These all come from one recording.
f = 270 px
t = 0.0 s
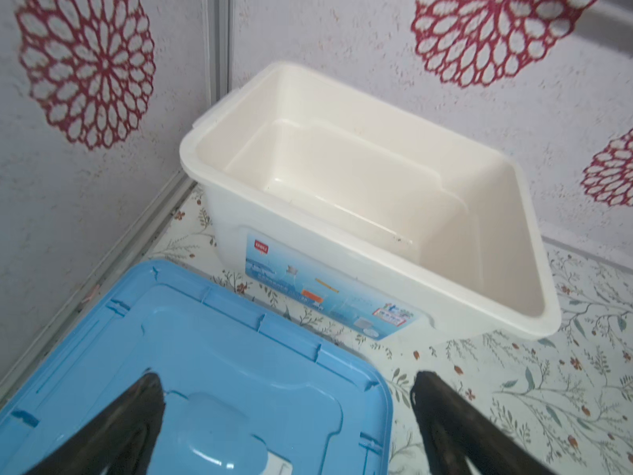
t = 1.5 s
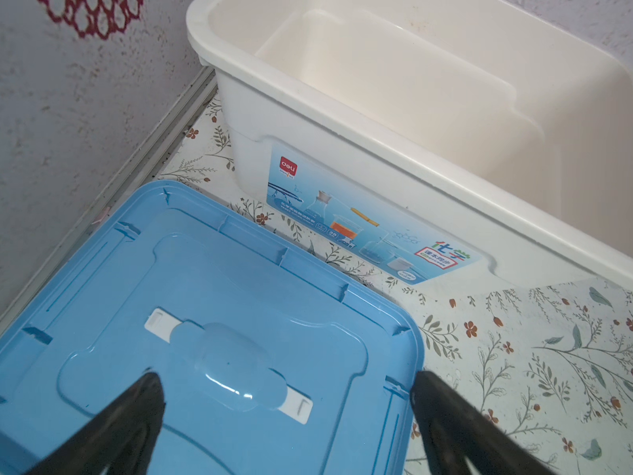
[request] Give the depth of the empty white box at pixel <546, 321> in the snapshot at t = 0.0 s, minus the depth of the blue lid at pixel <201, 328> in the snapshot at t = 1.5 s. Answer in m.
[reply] -0.057 meters
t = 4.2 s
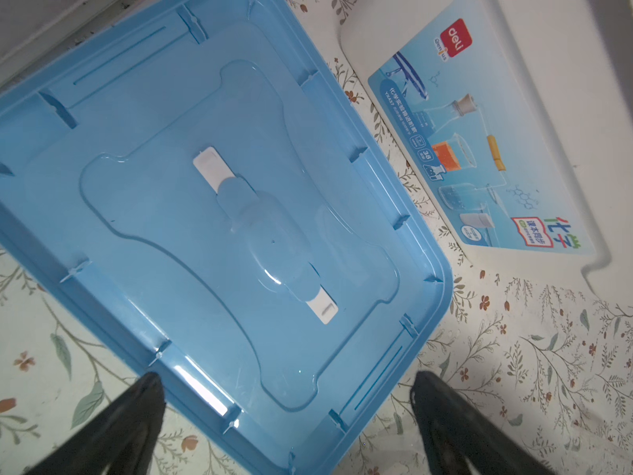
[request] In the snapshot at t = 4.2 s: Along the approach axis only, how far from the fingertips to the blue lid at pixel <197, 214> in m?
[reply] 0.122 meters
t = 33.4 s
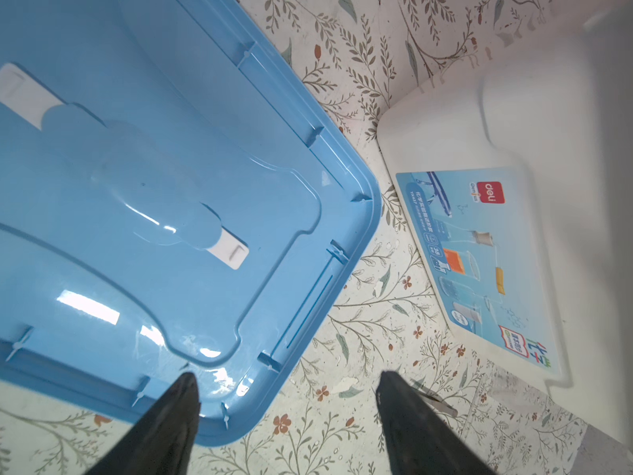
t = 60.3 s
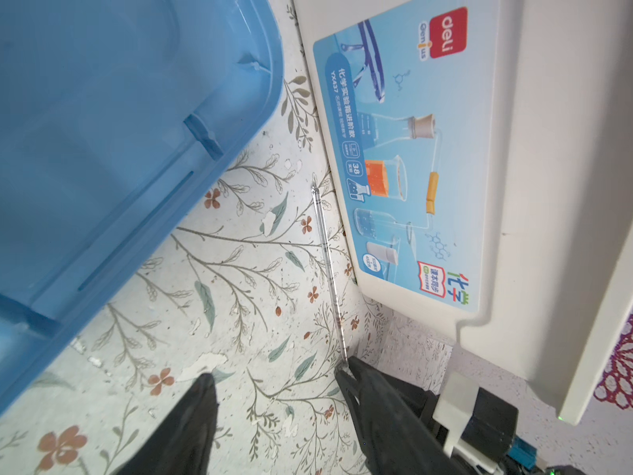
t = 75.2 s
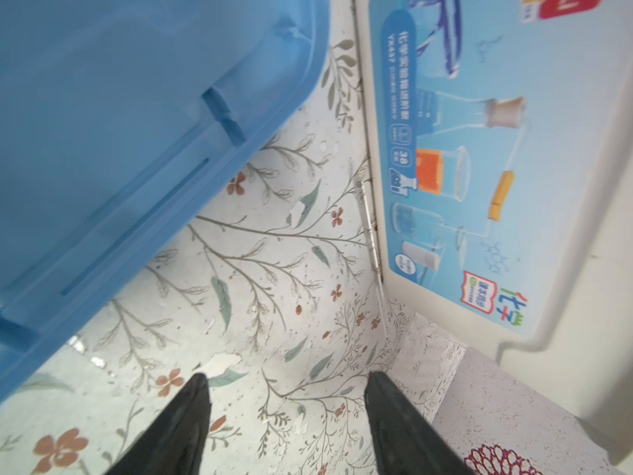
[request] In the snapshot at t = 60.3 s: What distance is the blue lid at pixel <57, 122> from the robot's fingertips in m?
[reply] 0.127 meters
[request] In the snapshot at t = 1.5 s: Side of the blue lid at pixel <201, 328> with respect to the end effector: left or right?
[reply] left
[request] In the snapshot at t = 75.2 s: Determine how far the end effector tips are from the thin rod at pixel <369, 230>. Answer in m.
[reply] 0.158 meters
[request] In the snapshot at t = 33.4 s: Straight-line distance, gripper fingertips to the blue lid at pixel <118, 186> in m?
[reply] 0.151 meters
